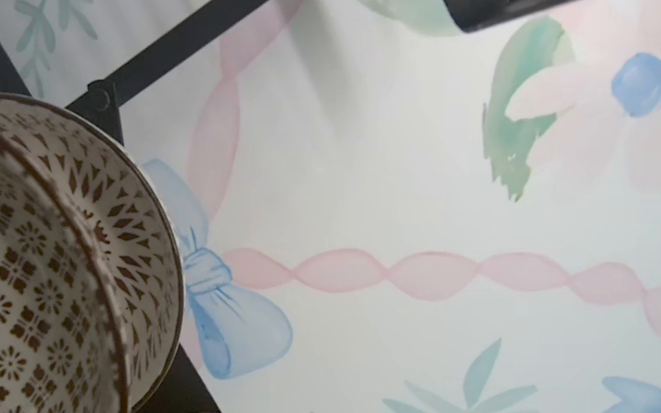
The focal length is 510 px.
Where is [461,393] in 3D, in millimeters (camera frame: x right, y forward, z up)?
(81, 342, -115)

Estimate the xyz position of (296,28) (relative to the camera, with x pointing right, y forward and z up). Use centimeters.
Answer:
(-2.0, 26.9, 8.6)

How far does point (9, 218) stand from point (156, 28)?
157 mm

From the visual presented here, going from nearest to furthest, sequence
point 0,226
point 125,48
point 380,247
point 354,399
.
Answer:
point 0,226 < point 125,48 < point 380,247 < point 354,399

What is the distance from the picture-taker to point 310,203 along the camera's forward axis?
0.969 ft

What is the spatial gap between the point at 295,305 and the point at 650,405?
238 mm

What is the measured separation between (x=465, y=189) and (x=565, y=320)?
10.4cm

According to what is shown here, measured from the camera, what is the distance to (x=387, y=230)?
12.05 inches

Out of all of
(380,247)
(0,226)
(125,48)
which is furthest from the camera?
(380,247)

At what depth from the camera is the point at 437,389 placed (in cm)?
33.9

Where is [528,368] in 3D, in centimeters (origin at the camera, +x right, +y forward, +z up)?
(12.1, 34.3, -9.8)

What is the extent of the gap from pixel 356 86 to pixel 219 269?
0.126 m

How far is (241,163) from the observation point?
0.284 m

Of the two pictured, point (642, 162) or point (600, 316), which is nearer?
point (642, 162)

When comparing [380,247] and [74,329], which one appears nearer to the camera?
[74,329]

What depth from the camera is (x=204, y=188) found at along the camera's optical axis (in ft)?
0.931

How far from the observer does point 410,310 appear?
0.322 metres

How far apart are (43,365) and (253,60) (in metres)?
0.183

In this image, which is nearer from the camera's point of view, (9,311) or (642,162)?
(9,311)

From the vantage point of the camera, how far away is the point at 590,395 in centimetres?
35.3

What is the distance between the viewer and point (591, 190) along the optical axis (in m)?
0.315

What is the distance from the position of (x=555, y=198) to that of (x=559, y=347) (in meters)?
0.092

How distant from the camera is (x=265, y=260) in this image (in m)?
0.301
